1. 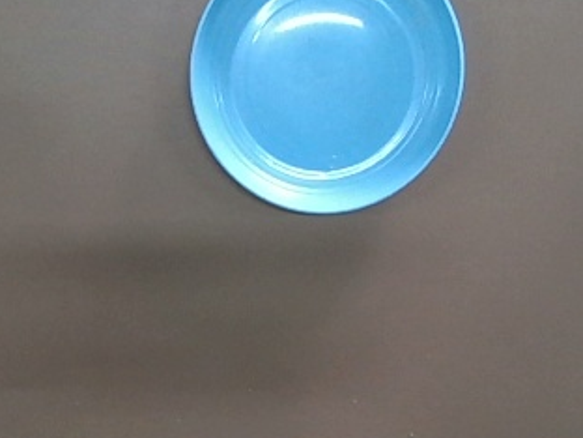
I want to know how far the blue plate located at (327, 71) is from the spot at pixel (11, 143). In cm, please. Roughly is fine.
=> 25
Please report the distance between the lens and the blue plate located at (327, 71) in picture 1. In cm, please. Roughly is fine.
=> 56
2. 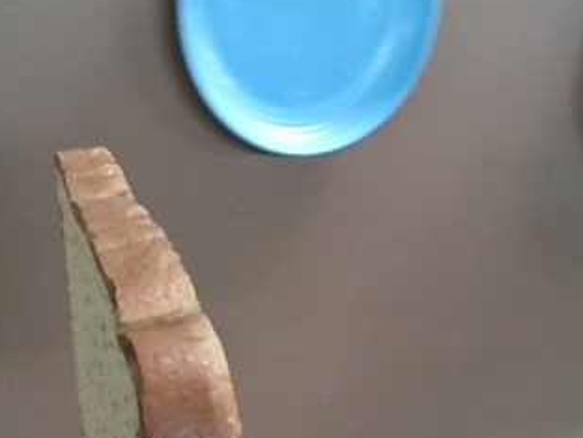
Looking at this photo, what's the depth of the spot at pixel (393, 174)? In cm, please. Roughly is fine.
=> 61
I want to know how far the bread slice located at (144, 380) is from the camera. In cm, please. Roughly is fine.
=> 12
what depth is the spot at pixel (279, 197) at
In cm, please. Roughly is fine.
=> 56
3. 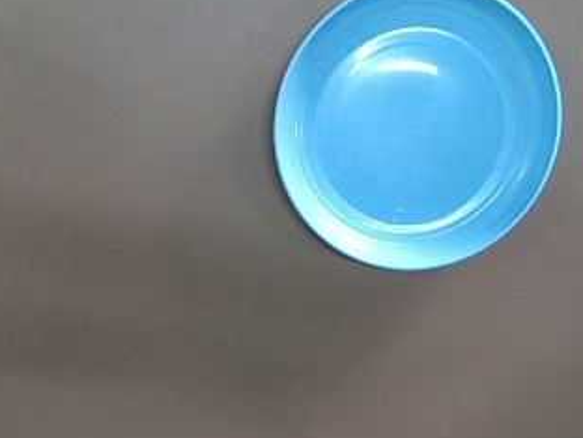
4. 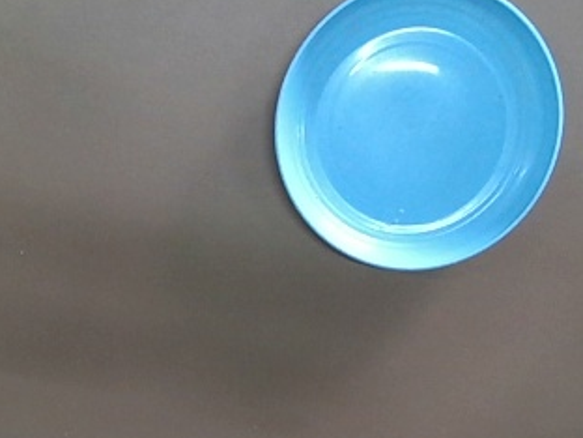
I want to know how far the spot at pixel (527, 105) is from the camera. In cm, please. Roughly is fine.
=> 53
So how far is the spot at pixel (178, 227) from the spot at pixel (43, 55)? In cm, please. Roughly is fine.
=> 15
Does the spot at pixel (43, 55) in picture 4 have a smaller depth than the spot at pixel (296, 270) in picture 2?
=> Yes.
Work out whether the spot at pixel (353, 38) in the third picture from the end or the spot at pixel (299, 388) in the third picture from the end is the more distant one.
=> spot at pixel (299, 388) in the third picture from the end
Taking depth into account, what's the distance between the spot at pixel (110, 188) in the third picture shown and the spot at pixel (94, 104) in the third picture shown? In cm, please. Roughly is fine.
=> 6
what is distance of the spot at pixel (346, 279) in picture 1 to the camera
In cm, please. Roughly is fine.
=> 60
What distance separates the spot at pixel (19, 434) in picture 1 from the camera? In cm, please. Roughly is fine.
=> 59
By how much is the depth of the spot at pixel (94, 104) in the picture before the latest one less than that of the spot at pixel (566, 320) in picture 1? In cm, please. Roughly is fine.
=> 11
